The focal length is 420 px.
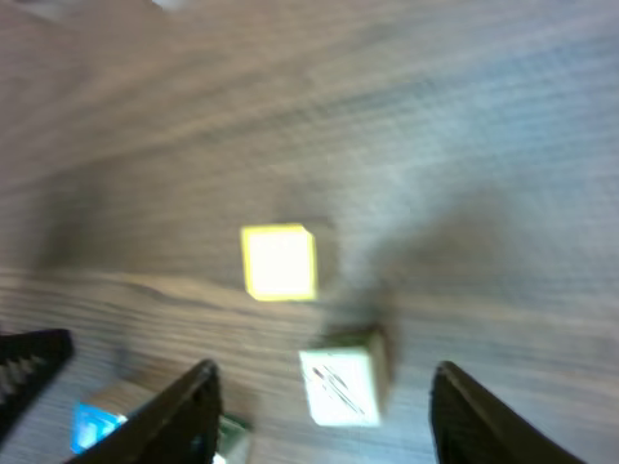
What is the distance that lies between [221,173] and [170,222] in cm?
4.2

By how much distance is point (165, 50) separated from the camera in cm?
22.7

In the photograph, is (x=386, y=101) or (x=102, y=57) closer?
(x=386, y=101)

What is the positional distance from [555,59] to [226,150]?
15.3 centimetres

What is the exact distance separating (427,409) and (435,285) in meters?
0.058

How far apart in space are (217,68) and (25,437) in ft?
0.904

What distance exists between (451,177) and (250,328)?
0.124m

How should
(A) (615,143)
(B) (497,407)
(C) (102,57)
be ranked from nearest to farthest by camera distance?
1. (B) (497,407)
2. (A) (615,143)
3. (C) (102,57)

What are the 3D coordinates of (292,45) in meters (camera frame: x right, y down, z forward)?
(-0.008, -0.090, 0.201)

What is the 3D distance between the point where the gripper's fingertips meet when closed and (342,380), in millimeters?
81

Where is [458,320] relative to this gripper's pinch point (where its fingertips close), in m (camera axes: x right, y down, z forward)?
(0.062, 0.004, 0.087)

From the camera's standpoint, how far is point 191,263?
0.229 metres

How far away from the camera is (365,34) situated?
0.188m

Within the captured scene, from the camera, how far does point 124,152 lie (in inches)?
9.47

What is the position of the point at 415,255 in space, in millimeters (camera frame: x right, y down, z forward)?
(48, 11, 186)

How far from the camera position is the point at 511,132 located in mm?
169

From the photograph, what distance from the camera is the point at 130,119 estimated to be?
238 millimetres

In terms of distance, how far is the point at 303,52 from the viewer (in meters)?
0.199

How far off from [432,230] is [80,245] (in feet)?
0.679

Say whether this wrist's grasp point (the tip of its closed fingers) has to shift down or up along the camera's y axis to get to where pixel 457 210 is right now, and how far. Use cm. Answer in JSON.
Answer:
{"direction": "up", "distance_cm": 4.4}

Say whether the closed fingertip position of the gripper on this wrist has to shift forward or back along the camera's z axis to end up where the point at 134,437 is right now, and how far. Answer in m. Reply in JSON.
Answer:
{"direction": "back", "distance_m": 0.033}

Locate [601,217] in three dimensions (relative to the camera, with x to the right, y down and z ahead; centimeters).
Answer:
(11.5, -0.6, 15.9)

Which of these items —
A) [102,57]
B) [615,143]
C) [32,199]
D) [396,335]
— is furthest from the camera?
[32,199]

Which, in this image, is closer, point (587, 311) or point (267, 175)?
point (587, 311)

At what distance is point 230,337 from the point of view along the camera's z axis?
224 mm

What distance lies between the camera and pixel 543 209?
16.7 cm

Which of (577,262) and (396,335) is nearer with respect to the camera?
(577,262)
